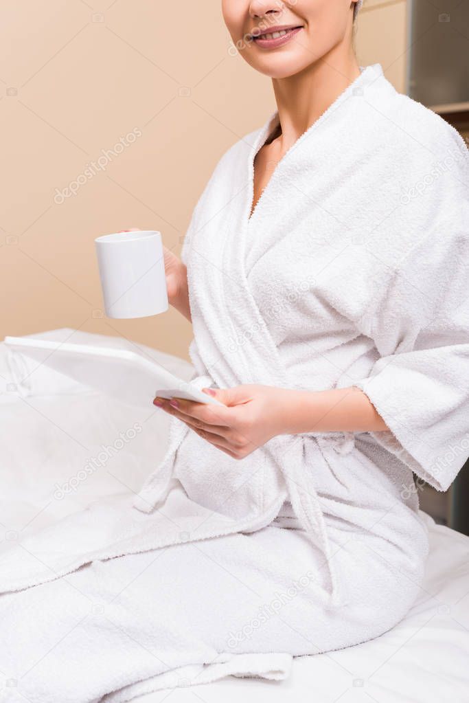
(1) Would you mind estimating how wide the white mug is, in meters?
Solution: 0.07 metres.
